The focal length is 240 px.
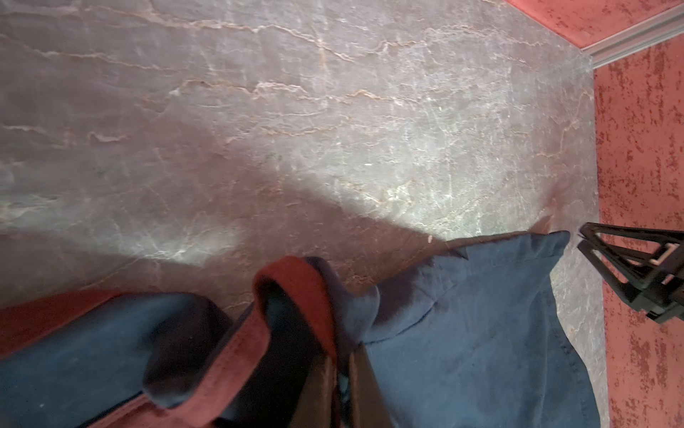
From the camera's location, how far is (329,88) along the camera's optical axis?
19.5 cm

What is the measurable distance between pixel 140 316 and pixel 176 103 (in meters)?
0.116

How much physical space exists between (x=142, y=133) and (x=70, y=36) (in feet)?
0.176

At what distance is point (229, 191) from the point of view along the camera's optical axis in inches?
6.26

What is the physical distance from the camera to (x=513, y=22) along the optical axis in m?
0.328

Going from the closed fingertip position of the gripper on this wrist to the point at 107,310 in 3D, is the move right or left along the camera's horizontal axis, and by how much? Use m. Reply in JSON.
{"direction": "left", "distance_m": 0.117}

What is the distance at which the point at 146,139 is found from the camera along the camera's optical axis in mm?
139

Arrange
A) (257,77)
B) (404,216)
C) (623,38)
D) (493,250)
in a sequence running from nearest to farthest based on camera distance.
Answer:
(257,77) → (404,216) → (493,250) → (623,38)

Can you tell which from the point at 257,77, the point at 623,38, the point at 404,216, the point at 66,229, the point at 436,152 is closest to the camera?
the point at 66,229

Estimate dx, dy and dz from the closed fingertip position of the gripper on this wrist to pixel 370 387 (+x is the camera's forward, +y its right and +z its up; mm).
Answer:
(-27, 9, 4)

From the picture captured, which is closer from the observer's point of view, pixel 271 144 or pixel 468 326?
pixel 271 144

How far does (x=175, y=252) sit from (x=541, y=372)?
1.409 ft

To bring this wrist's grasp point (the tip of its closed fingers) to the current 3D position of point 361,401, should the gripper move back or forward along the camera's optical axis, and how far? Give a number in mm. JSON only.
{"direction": "back", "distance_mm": 32}

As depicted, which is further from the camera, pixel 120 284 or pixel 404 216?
pixel 404 216

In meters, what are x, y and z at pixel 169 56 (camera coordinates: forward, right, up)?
(0.145, -0.104, 0.089)

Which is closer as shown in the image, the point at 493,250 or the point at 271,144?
the point at 271,144

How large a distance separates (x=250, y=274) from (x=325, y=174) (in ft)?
0.289

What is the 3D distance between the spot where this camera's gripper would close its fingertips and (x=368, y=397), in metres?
0.031

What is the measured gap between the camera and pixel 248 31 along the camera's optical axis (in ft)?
0.548

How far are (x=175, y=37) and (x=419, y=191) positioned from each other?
0.715 feet

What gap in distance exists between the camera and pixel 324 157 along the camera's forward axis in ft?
0.629

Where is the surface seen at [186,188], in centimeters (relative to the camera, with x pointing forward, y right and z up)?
(14.8, -9.4, 1.4)

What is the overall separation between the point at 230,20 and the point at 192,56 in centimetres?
3.6

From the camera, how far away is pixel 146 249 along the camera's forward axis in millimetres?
138

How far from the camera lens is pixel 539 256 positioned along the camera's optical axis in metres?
0.334

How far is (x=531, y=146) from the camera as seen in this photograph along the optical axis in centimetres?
34.2

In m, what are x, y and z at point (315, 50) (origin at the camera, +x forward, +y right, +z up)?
(0.190, -0.019, 0.120)
